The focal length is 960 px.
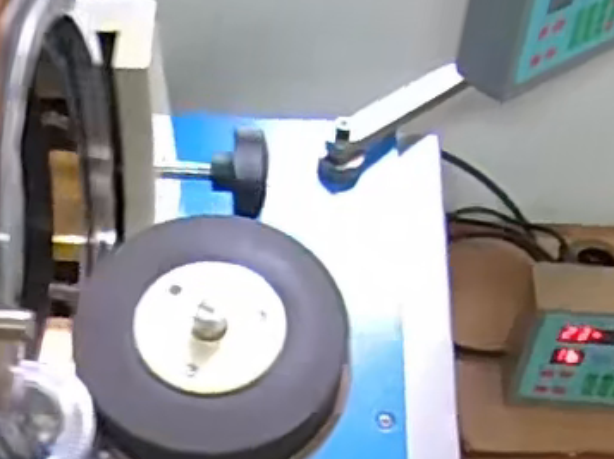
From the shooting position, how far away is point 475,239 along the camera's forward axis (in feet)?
3.430

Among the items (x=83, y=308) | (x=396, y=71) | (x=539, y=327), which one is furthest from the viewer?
(x=396, y=71)

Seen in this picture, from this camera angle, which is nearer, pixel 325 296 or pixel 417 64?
pixel 325 296

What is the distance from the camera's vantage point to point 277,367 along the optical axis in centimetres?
45.0

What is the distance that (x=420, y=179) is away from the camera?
80.9 centimetres

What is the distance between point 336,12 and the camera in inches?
36.79

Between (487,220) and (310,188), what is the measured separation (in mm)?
329

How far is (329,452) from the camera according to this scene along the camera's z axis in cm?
65.5

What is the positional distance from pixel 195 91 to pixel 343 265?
27.7 centimetres

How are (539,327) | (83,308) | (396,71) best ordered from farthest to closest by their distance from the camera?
(396,71) > (539,327) > (83,308)

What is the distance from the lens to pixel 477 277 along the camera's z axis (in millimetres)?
1013

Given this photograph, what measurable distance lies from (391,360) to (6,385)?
351mm

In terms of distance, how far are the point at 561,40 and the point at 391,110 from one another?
146mm

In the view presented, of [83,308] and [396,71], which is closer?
[83,308]

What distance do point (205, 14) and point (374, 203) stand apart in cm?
26.1

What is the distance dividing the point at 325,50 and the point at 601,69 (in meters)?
0.438

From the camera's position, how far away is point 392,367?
69.6 centimetres

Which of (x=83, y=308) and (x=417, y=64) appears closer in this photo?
(x=83, y=308)

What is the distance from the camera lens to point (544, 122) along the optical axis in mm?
1293

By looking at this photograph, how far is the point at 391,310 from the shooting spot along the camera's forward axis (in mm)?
738

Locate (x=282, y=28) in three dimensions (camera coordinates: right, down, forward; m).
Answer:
(-0.023, -0.187, 0.936)

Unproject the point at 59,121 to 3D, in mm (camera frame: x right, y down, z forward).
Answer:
(-147, -63, 580)

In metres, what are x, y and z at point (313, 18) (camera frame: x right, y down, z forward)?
(0.006, -0.196, 0.935)
